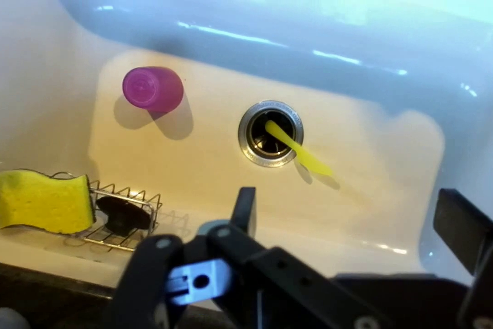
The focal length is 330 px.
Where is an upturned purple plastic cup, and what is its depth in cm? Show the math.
Pixel: (152, 88)
Opposite edges: (123, 78), (182, 98)
Size in the image = sqrt((182 - 123)^2 + (98 - 78)^2) = 62 px
Actual size ≈ 9.8 cm
Distance = focal length * actual size / size in the image = 330 * 9.8 / 62 = 52.2 cm
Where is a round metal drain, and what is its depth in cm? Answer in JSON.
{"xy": [244, 133], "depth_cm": 57.9}
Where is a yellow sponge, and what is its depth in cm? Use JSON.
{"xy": [41, 200], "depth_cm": 42.3}
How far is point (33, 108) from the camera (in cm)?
48.1
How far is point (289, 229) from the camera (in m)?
0.59
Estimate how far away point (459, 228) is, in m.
0.14
